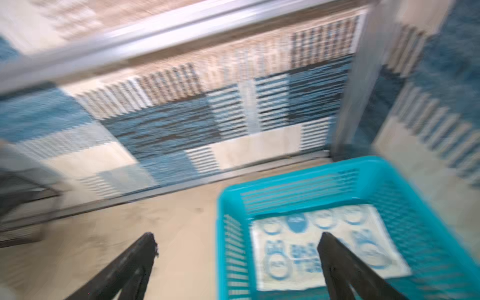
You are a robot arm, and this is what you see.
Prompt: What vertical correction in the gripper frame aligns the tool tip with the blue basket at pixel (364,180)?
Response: Go 5.3 in down.

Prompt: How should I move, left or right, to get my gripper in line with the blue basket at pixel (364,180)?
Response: From what I can see, right.

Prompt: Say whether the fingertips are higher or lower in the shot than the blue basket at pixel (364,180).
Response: The fingertips are lower in the shot.

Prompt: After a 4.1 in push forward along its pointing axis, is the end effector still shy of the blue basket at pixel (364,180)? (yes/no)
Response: Yes.

